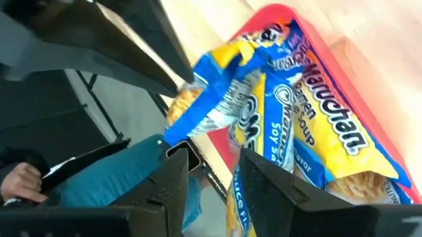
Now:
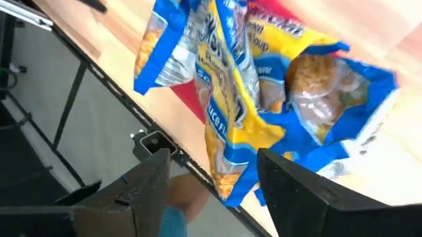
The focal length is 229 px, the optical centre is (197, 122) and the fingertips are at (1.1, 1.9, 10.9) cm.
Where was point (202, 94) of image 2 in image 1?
[232, 149]
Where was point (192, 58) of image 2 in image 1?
[229, 118]
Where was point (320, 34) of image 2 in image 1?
[384, 164]
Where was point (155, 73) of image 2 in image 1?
[187, 129]
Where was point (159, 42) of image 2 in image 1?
[196, 103]
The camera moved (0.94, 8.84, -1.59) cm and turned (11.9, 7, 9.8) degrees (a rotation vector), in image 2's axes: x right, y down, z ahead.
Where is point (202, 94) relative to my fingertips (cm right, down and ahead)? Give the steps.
Same point in image 1: (232, 149)
Lens distortion: small
Corrected for the turn = (232, 149) rotated by (-11.9, -7, -9.8) degrees = (213, 194)
Parallax in y = 194 - 94 = 100 px
Pixels from centre = 194 - 122 = 72 px
Depth = (focal length × move down - pixels from centre × move ahead) / parallax = (229 × 8.84 - 72 × (-1.59)) / 100 = (2024.36 - (-114.48)) / 100 = 2138.84 / 100 = 21.4 cm
Right of the camera = (x - centre x) × depth / focal length = (202 - 197) × 21.4 / 229 = 0.5 cm
Down from the camera = (y - centre y) × depth / focal length = (94 - 122) × 21.4 / 229 = -2.6 cm
Offset = (right, down, depth) - fingertips = (0.5, -2.6, 21.4) - (1.1, 1.9, 10.9) = (-0.6, -4.5, 10.5) cm
Between the fingers? no
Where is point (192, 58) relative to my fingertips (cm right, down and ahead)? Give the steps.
Same point in image 1: (229, 118)
Lens distortion: small
Corrected for the turn = (229, 118) rotated by (-11.9, -7, -9.8) degrees = (204, 163)
Parallax in y = 163 - 58 = 105 px
Pixels from centre = 163 - 122 = 41 px
Depth = (focal length × move down - pixels from centre × move ahead) / parallax = (229 × 8.84 - 41 × (-1.59)) / 105 = (2024.36 - (-65.19)) / 105 = 2089.55 / 105 = 19.9 cm
Right of the camera = (x - centre x) × depth / focal length = (192 - 197) × 19.9 / 229 = -0.4 cm
Down from the camera = (y - centre y) × depth / focal length = (58 - 122) × 19.9 / 229 = -5.6 cm
Offset = (right, down, depth) - fingertips = (-0.4, -5.6, 19.9) - (1.1, 1.9, 10.9) = (-1.5, -7.5, 9.0) cm
Between the fingers? no
